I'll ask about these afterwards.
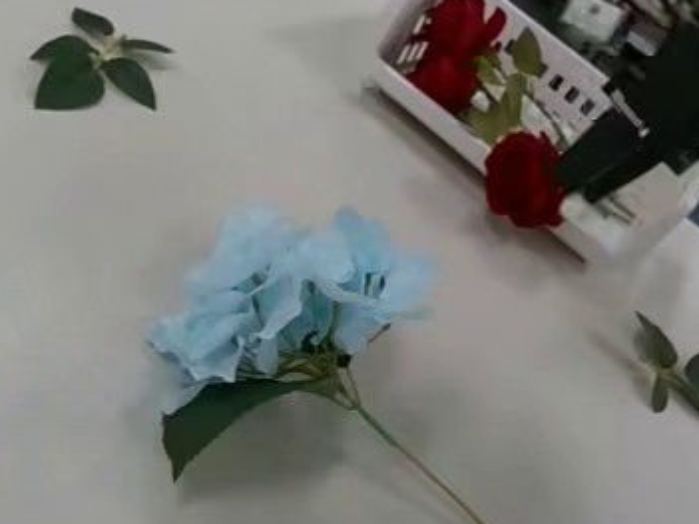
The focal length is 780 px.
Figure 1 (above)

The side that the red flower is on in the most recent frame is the right.
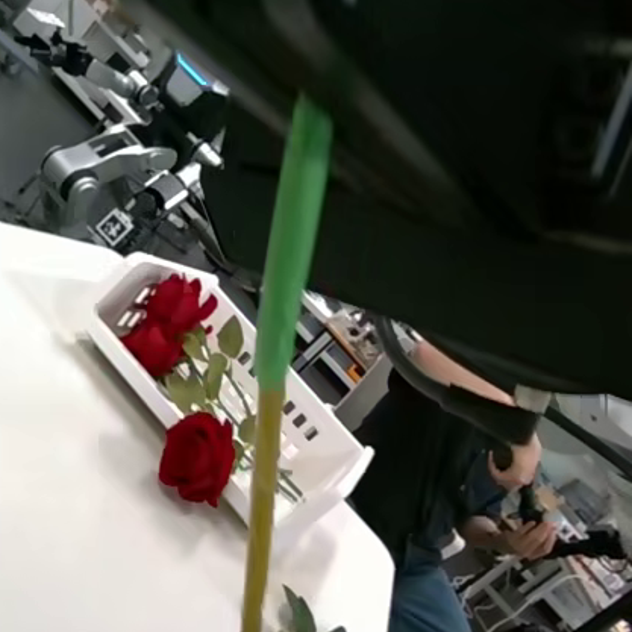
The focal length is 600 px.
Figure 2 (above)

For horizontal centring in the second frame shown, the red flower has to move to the right.
